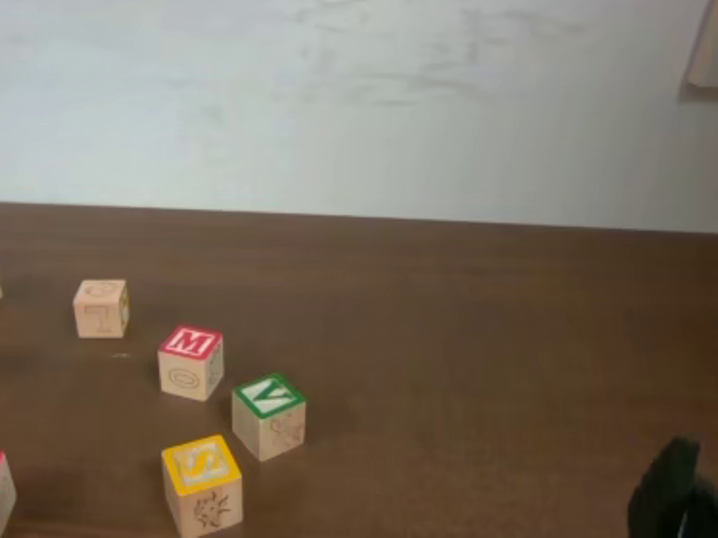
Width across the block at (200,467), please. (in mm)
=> 34
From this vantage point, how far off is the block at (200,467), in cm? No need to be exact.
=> 29
